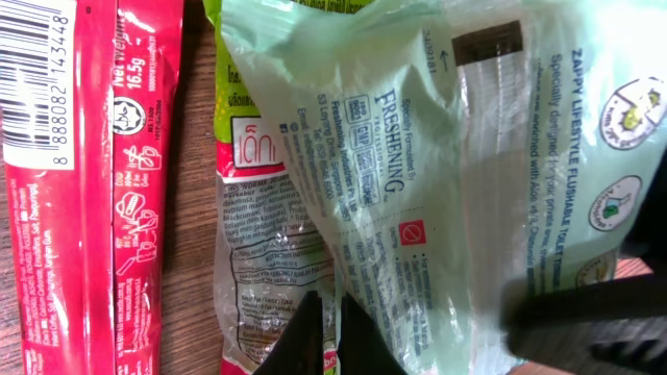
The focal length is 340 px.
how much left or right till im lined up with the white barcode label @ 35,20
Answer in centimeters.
5.4 to the left
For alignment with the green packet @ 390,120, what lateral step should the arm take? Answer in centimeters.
1.2 to the right
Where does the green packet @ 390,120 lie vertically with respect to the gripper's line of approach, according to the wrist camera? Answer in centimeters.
5.5 up
